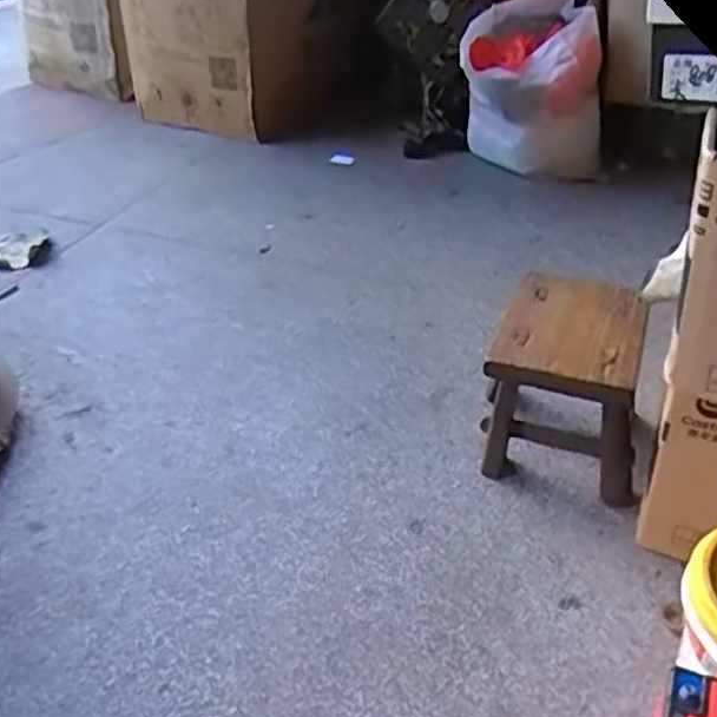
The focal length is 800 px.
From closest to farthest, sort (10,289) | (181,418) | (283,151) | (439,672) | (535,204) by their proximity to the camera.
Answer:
1. (439,672)
2. (181,418)
3. (10,289)
4. (535,204)
5. (283,151)

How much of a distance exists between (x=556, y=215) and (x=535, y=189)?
0.441 feet

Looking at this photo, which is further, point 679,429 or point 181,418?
point 181,418

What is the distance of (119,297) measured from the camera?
1369 millimetres

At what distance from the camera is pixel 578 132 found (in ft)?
5.53

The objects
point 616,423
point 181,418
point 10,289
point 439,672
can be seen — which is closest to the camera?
point 439,672

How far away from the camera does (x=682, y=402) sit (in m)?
0.79

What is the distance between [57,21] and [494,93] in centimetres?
142.7

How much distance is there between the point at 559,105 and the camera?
1646mm

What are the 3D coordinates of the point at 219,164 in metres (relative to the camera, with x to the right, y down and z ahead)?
(-0.325, -0.454, 1.871)

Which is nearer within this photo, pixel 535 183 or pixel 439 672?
pixel 439 672

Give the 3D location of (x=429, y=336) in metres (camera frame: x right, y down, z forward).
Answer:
(0.115, -0.035, 1.278)

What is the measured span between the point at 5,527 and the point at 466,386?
63.4cm

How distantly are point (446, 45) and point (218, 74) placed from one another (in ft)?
1.81

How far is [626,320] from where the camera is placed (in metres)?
0.96

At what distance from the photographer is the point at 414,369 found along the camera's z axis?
3.960ft

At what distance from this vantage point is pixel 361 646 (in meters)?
0.81

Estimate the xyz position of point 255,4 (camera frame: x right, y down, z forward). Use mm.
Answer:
(-238, -817, 1840)

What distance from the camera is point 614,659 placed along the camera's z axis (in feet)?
2.61

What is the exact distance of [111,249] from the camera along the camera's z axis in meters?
1.50

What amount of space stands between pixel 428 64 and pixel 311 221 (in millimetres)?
514

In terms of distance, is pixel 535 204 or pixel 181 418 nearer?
pixel 181 418

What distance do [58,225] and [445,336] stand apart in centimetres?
82.3
